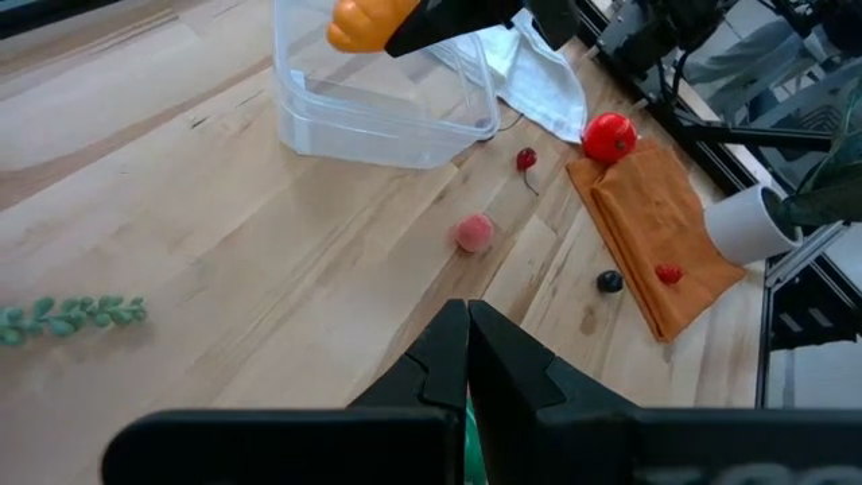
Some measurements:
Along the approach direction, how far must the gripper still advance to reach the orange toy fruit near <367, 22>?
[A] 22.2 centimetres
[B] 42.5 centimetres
A
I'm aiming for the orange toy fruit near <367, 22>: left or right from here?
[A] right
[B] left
B
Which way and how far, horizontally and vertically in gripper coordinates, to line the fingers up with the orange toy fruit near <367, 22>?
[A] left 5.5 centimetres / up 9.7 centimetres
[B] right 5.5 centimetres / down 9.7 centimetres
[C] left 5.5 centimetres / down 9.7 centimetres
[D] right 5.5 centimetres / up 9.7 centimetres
A
